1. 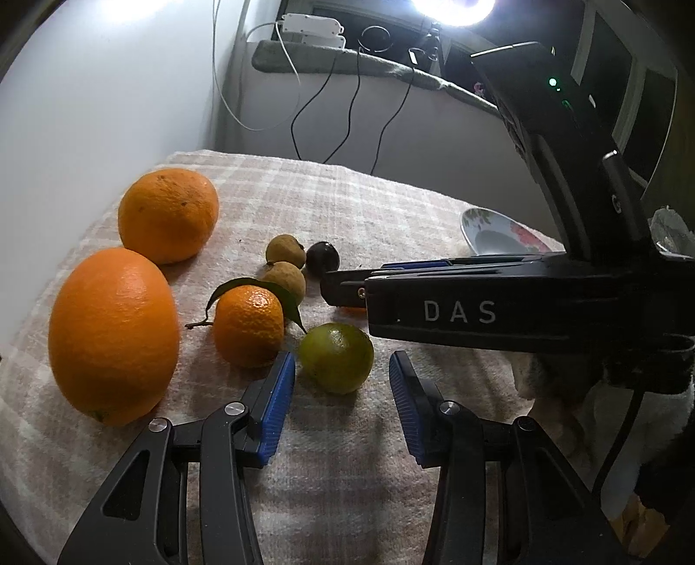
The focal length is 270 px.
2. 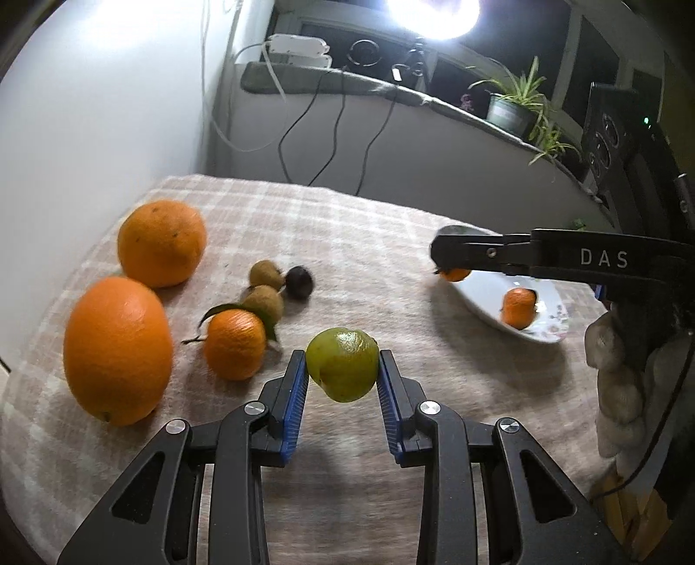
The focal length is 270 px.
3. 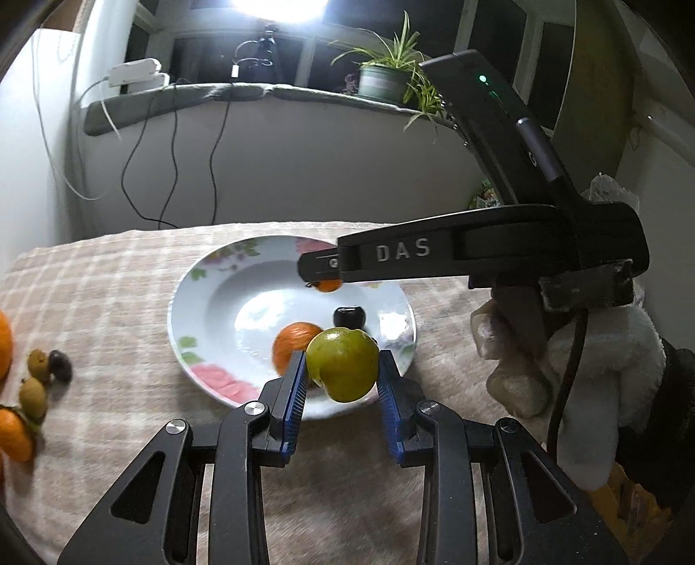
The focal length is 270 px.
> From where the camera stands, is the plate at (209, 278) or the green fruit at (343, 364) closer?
The green fruit.
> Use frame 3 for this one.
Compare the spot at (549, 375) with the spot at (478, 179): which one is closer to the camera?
The spot at (549, 375).
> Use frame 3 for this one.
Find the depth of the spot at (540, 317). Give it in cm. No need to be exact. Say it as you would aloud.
Nine centimetres.
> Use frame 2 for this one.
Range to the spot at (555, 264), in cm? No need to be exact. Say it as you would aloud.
Seven centimetres.
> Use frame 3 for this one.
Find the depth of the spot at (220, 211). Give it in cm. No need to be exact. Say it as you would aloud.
Fifty-six centimetres.
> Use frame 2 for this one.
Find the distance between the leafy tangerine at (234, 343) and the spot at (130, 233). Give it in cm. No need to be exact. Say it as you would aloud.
Eleven centimetres.
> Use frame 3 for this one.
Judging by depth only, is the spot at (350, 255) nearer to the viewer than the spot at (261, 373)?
Yes.
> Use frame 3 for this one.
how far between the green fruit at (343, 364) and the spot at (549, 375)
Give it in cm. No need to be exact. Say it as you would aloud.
Nine centimetres.
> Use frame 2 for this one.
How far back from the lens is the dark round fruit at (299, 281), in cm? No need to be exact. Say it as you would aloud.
Nineteen centimetres.
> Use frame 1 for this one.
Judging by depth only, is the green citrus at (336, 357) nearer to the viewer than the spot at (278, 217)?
Yes.
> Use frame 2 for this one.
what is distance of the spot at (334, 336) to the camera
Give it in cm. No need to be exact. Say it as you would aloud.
Eleven centimetres.
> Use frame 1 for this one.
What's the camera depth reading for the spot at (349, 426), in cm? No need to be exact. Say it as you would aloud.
Eleven centimetres.
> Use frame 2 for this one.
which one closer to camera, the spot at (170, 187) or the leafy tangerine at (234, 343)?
The leafy tangerine at (234, 343).
